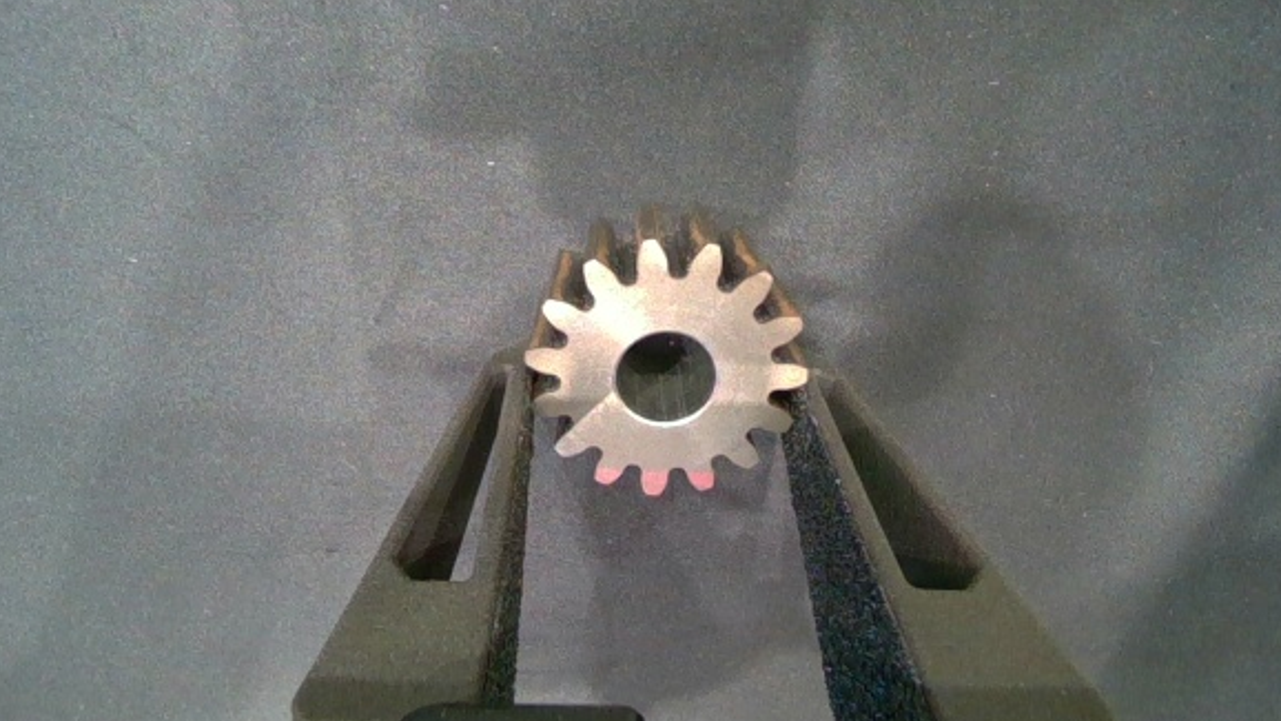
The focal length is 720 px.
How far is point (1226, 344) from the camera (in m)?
0.13
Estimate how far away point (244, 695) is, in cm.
17.2
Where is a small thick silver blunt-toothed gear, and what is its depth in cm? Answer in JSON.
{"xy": [670, 376], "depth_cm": 12.3}
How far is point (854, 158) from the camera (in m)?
0.11
